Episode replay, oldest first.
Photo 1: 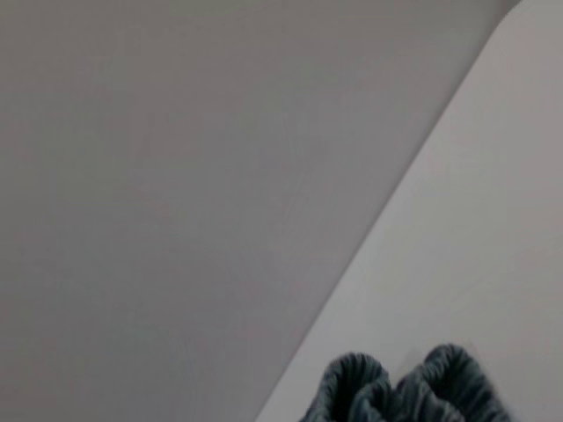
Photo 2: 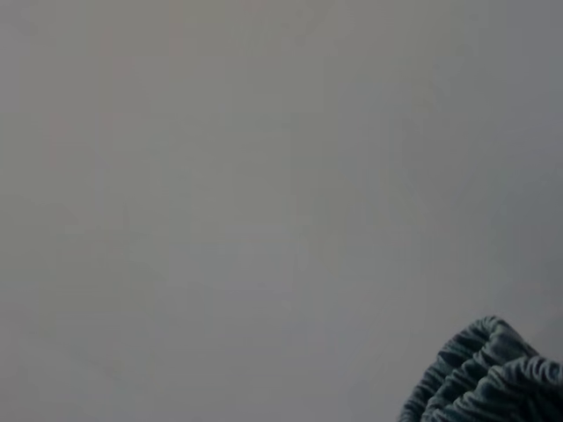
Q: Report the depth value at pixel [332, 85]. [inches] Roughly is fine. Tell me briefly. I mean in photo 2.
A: Along the camera's viewing axis, pixel [332, 85] is 11 inches out.
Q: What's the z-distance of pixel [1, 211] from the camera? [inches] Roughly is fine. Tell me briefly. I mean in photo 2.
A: From the lens, pixel [1, 211] is about 15 inches away.
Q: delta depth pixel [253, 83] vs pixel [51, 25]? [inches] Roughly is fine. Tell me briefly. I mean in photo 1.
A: Taking pixel [51, 25] as the reference, pixel [253, 83] is farther away by 2 inches.
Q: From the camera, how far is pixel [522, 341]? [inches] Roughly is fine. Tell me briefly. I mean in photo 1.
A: The z-distance from the camera to pixel [522, 341] is 9 inches.
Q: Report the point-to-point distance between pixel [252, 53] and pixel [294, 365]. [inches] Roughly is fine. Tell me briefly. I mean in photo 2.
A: The straight-line distance between pixel [252, 53] and pixel [294, 365] is 8 inches.
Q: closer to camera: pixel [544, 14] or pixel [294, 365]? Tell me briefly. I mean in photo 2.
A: Looking at pixel [544, 14] and pixel [294, 365], the camera sits closer to pixel [544, 14].
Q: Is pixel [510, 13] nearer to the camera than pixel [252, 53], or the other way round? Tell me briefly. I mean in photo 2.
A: Measured from the camera, the closer of pixel [252, 53] and pixel [510, 13] is pixel [510, 13].
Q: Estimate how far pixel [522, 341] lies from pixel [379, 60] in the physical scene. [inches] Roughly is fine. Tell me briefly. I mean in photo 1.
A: The real-world distance between pixel [379, 60] and pixel [522, 341] is approximately 8 inches.
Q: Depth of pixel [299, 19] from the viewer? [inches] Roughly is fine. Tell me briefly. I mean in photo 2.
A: The z-distance from the camera to pixel [299, 19] is 11 inches.
